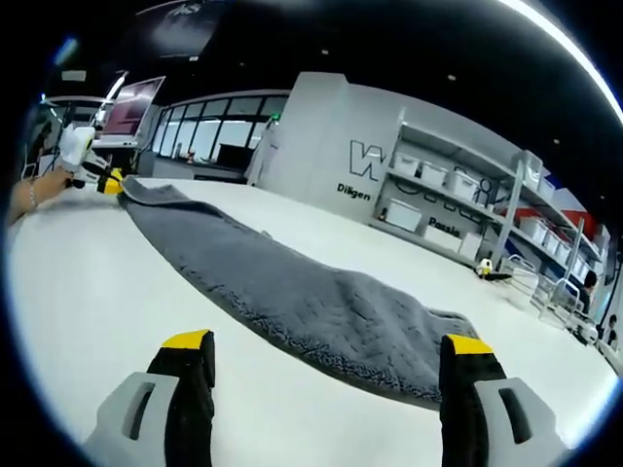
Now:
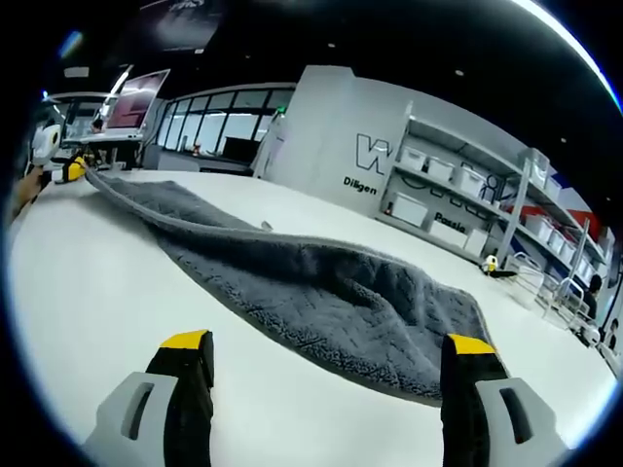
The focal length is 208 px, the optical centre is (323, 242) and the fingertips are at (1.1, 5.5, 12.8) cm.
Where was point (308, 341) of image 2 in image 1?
[311, 347]
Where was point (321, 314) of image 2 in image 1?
[323, 322]
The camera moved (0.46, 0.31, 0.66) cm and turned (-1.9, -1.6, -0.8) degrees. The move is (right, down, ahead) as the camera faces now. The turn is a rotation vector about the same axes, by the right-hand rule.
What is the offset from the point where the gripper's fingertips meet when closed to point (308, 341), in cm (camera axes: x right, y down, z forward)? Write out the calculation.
Same point in image 1: (311, 347)
Lens distortion: small
With the camera's turn undone = (311, 347) rotated by (1.9, 1.6, 0.8) degrees = (316, 338)
Disparity in x = 316 − 308 = 8 px, too small to triangulate
Estimated depth ≈ 13.7 cm
Right of the camera ≈ -1.1 cm
Down from the camera ≈ 7.1 cm
From the fingertips = (right, down, depth) − fingertips = (-1.1, 7.1, 13.7) − (1.1, 5.5, 12.8) = (-2.2, 1.6, 0.9) cm
Is that point where the fingertips would close? maybe
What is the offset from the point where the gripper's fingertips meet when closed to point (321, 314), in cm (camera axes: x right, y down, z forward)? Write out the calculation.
Same point in image 1: (323, 322)
Lens distortion: small
With the camera's turn undone = (323, 322) rotated by (1.9, 1.6, 0.8) degrees = (328, 314)
Disparity in x = 328 − 321 = 7 px, too small to triangulate
Estimated depth ≈ 17.1 cm
Right of the camera ≈ -0.2 cm
Down from the camera ≈ 6.3 cm
From the fingertips = (right, down, depth) − fingertips = (-0.2, 6.3, 17.1) − (1.1, 5.5, 12.8) = (-1.3, 0.8, 4.3) cm
Is that point where the fingertips would close? no
